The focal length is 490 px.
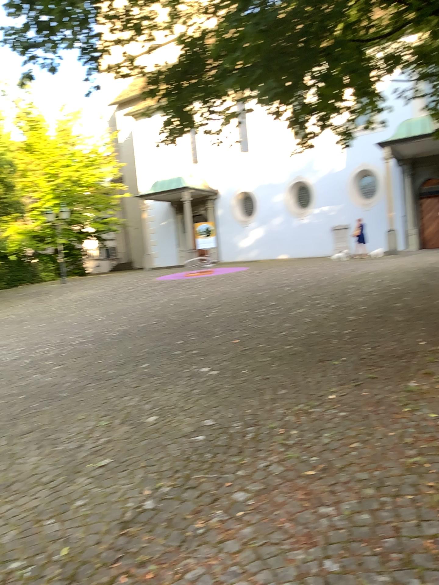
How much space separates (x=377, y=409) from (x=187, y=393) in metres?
1.75

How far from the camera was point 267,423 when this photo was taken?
3.50 m

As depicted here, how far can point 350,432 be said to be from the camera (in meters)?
3.14

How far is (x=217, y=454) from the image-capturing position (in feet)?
10.1

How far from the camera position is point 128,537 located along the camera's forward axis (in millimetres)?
2303

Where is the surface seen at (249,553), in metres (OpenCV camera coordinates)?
(0.13, 1.14, 2.08)

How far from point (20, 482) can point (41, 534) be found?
756mm

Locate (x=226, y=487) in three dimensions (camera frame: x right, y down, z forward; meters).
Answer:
(0.04, 1.10, 2.65)

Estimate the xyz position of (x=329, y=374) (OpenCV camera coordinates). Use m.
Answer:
(1.03, 0.83, 4.53)

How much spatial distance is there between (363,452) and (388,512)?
2.03 feet

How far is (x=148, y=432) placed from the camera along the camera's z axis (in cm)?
362

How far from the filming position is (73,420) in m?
4.12

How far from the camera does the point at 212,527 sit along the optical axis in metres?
2.29

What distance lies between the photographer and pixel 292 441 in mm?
3121

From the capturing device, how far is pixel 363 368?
4.61m

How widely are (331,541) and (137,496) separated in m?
1.11
